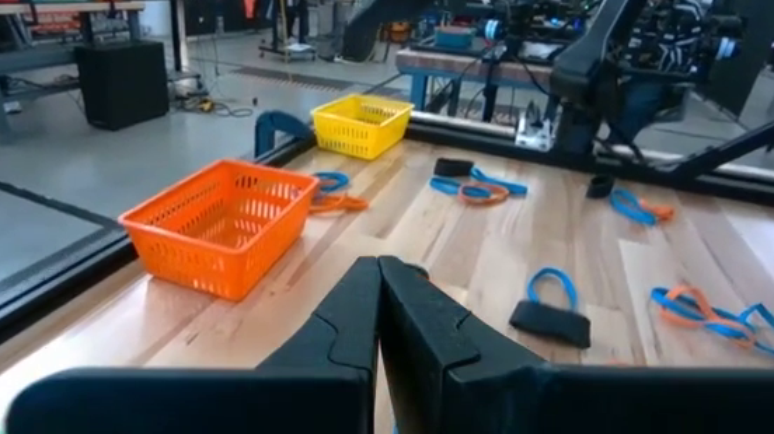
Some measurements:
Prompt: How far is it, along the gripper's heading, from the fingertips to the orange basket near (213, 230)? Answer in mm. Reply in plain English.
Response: Along the gripper's pointing direction, the orange basket near (213, 230) lies ahead of the fingertips by 318 millimeters.

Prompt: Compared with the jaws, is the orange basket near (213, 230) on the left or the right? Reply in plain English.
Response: Compared with the jaws, the orange basket near (213, 230) is off to the left.

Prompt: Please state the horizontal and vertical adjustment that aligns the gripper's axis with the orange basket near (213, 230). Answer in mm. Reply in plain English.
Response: The alignment correction needed for the orange basket near (213, 230) in the tool frame is 136 millimeters to the left and 127 millimeters down.

